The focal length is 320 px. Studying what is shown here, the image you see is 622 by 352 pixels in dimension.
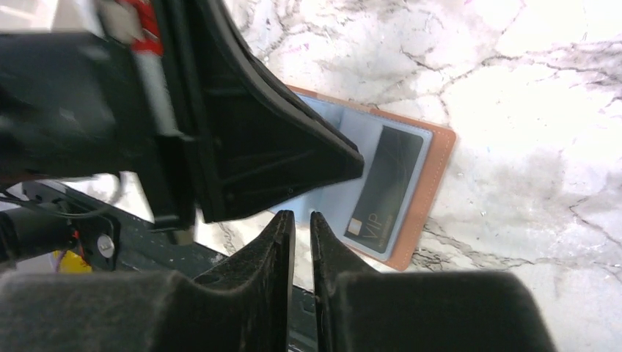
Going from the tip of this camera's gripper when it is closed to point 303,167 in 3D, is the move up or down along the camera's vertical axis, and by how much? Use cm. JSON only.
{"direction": "up", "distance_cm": 2.4}

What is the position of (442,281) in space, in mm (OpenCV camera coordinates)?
(13, 11, 33)

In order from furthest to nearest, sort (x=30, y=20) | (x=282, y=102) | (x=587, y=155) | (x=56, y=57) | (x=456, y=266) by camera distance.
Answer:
(x=30, y=20), (x=456, y=266), (x=587, y=155), (x=282, y=102), (x=56, y=57)

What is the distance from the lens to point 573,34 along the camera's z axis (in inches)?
6.67

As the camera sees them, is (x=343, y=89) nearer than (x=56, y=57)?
No

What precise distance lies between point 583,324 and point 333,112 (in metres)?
0.203

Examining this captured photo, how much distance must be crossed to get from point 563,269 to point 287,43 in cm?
23.7

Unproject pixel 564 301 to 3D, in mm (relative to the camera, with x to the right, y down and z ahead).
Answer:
(152, 75, 190)

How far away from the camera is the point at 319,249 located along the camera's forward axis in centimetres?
9.4

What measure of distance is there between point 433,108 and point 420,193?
0.186 ft

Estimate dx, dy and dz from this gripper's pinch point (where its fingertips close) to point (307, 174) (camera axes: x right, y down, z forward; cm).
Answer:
(0.3, -2.1, 1.2)

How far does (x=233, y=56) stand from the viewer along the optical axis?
4.13 inches

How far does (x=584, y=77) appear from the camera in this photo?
0.170 m

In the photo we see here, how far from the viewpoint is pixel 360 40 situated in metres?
0.218

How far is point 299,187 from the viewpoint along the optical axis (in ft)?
0.537

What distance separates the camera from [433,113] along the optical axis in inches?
8.09

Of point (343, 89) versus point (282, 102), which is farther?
point (343, 89)

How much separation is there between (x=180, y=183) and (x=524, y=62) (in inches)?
7.67

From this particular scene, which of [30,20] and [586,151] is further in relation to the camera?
[30,20]

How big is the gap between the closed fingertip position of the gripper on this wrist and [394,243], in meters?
0.108

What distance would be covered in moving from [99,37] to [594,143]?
232mm

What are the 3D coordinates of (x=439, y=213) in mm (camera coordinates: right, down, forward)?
(85, 24, 214)

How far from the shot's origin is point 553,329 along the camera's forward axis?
7.69 inches

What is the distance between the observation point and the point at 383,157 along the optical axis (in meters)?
0.222

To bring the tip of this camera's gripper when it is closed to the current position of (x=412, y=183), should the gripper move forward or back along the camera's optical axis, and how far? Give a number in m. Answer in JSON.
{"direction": "forward", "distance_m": 0.068}

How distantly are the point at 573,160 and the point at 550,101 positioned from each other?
1.42 inches

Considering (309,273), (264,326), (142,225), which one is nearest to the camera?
(264,326)
